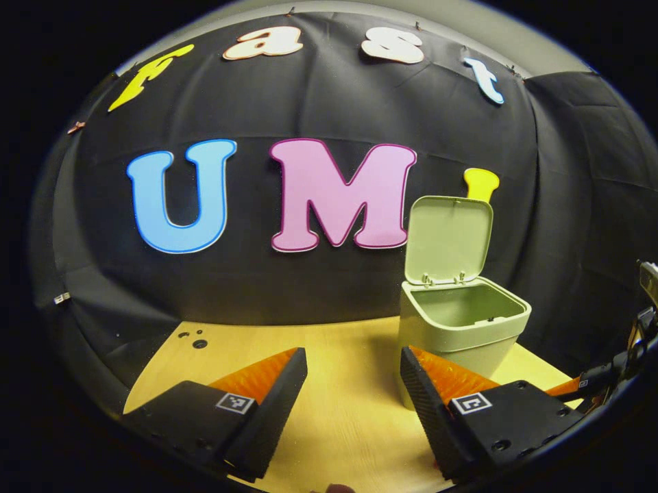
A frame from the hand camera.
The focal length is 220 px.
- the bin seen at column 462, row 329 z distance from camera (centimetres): 23.1
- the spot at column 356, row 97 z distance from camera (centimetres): 43.9
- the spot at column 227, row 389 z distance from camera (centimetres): 8.0
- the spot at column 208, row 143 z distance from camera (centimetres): 41.2
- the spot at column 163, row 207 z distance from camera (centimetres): 43.8
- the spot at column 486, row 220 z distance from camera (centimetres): 38.7
